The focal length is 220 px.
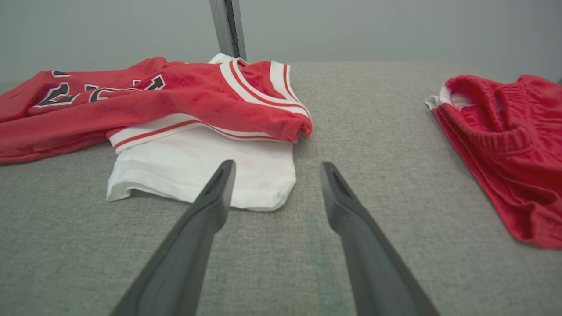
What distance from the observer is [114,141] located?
169 mm

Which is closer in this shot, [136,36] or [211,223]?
[211,223]

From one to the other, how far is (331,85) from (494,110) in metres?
0.15

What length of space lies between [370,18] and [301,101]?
1.512 ft

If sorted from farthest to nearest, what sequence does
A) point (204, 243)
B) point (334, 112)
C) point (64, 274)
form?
1. point (334, 112)
2. point (64, 274)
3. point (204, 243)

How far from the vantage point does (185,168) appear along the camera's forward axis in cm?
15.6

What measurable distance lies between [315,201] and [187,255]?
0.09 m

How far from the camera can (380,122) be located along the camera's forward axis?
19.6 cm

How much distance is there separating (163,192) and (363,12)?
0.60m

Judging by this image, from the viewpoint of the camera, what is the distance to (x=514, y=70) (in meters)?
0.58

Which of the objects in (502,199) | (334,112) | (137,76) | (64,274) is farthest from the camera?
(137,76)

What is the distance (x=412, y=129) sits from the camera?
18.8 centimetres

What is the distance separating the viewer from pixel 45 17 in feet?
1.74

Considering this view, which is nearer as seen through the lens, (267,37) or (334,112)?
(334,112)

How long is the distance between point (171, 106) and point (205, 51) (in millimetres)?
504

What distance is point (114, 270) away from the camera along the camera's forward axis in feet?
0.37

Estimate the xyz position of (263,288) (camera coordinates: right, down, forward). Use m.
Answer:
(-0.008, 0.066, 0.106)

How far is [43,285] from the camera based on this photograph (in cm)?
10.9

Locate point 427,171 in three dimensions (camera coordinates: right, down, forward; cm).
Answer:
(10.6, 1.1, 15.4)

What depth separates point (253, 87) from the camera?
192mm

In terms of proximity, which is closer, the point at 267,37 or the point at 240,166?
the point at 240,166

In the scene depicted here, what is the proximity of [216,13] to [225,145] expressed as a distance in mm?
511

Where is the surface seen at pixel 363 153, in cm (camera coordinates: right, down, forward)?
(6.5, -0.1, 16.7)
